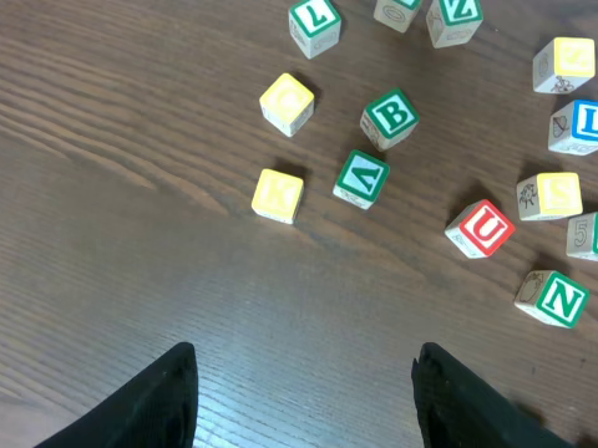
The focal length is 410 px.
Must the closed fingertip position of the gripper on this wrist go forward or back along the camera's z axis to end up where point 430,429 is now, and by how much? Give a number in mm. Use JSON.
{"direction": "back", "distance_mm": 17}

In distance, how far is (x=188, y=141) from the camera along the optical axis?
1.060 ft

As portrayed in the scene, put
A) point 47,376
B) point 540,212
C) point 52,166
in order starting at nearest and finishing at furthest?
point 540,212, point 47,376, point 52,166

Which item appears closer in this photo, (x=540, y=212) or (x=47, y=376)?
(x=540, y=212)

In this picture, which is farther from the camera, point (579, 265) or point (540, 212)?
point (579, 265)

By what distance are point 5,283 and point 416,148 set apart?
0.336 meters

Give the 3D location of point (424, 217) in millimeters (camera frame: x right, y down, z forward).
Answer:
(97, -5, 311)

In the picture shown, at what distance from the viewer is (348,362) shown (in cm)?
29.9

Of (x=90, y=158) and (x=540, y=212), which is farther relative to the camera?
(x=90, y=158)

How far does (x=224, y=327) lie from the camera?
304 millimetres

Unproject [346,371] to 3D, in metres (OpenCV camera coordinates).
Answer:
(0.035, 0.109, 0.298)

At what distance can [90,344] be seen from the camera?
0.998 ft

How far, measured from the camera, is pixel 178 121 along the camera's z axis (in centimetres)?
32.5

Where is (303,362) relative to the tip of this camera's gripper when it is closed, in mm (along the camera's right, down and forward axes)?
(3, 69, 204)

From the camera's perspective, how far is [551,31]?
0.329m

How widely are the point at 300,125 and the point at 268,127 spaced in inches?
1.03

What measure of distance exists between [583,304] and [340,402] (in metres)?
0.182

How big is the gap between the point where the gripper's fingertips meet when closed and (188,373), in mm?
25

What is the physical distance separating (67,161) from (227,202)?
0.437 ft

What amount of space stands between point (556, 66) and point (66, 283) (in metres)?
0.402

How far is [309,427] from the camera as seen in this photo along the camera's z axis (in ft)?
0.963

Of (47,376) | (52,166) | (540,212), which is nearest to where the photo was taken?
(540,212)

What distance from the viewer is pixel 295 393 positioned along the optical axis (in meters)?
0.297

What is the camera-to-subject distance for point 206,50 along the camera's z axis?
333mm

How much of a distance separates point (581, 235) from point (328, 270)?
7.35 inches

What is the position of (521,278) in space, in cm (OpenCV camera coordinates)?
(16.9, 4.1, 30.4)

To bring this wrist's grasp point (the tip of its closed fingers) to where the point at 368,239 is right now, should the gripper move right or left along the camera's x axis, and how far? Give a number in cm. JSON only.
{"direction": "right", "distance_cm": 5.3}
